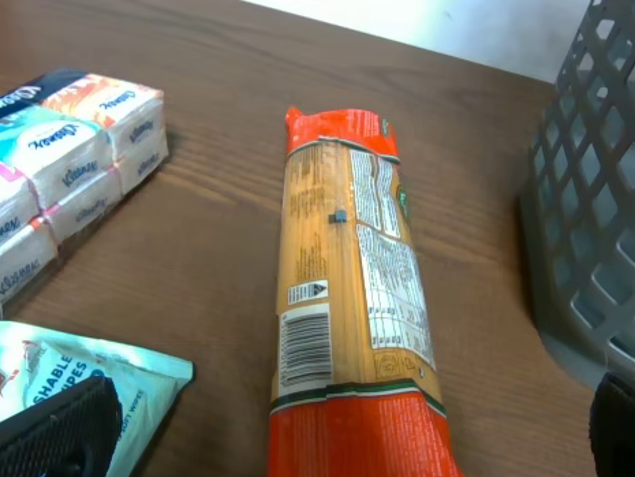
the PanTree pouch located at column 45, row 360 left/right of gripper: Left
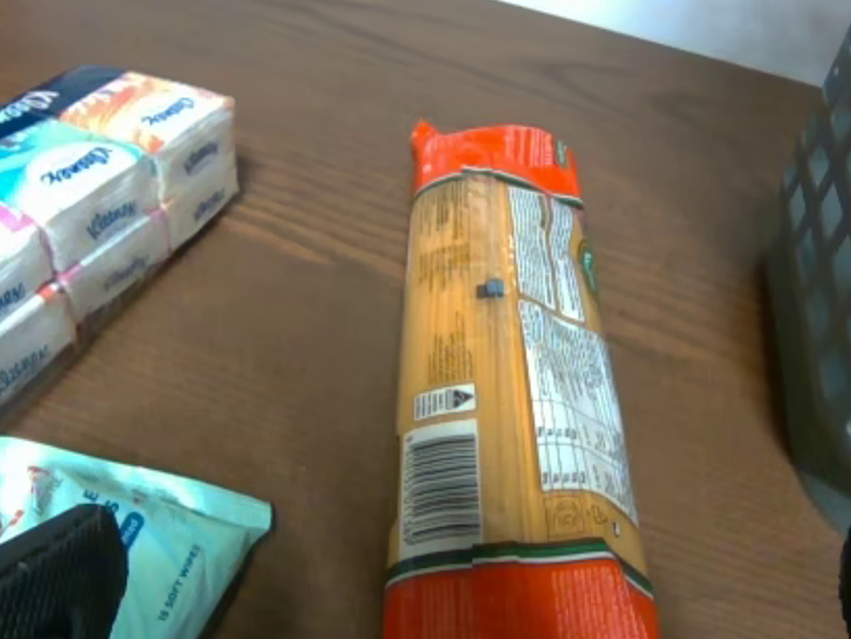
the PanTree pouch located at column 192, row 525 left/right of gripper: Left
